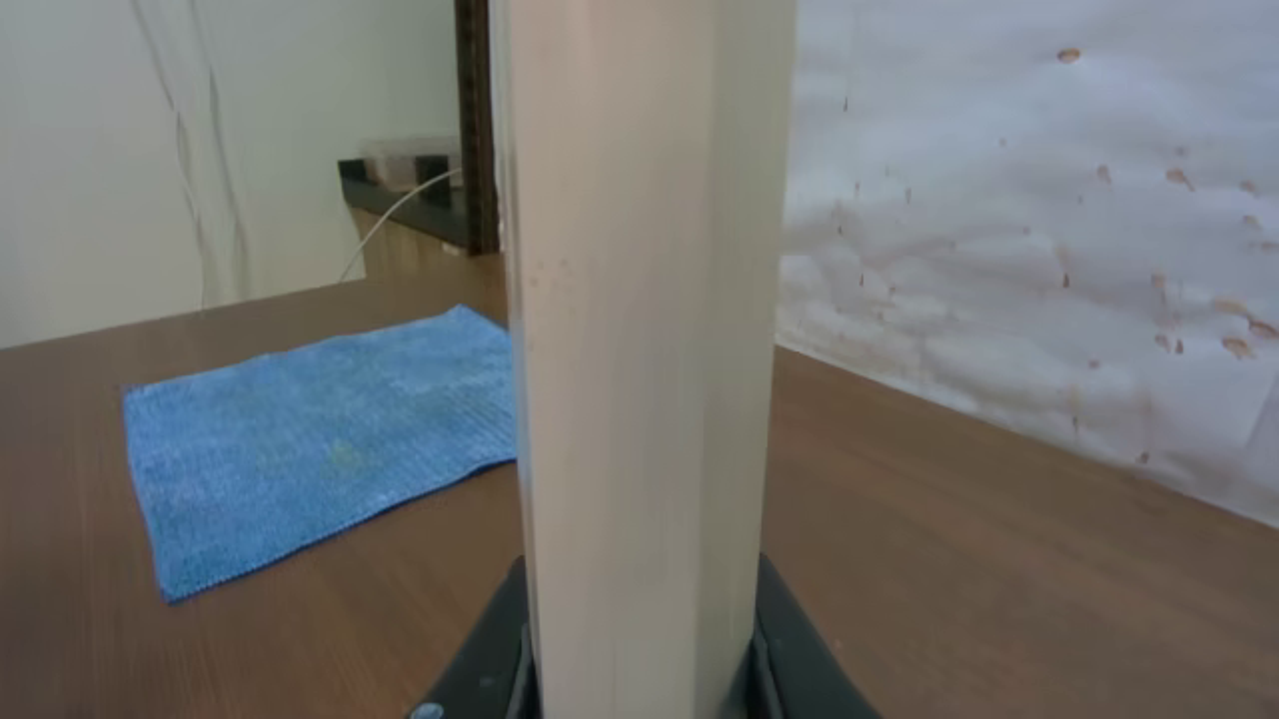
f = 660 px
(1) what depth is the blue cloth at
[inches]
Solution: Around 17.1 in.
